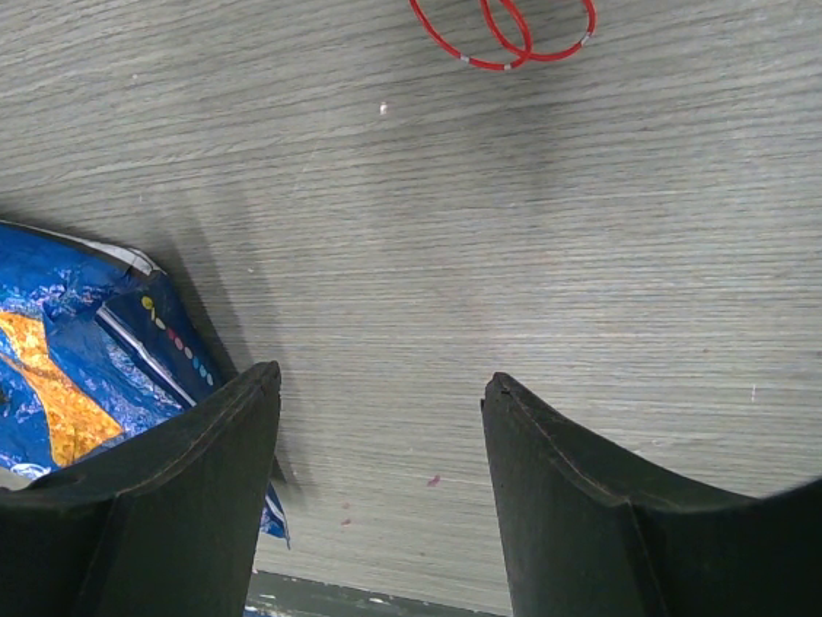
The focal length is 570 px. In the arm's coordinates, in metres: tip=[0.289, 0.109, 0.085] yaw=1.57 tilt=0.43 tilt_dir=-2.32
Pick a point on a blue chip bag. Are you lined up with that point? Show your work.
Blue chip bag: at (61, 347)
Where the gripper would land: (444, 259)
Offset right in the image: about -0.156 m
Offset up in the image: about -0.051 m
Image right, in the arm's axes = (cos(yaw), sin(yaw)) = (cos(1.57), sin(1.57)) = (0.001, 1.000)
Image up, in the arm's axes = (-sin(yaw), cos(yaw)) = (-1.000, 0.001)
Move = offset right * image right + offset up * image up = -0.156 * (0.001, 1.000) + (-0.051) * (-1.000, 0.001) = (0.051, -0.156) m
New position = tip + move = (0.289, 0.109) + (0.051, -0.156) = (0.340, -0.047) m
Length of the move = sqrt(0.051^2 + (-0.156)^2) = 0.164 m
Lined up (within 0.02 m)? 0.164 >= 0.02, so no
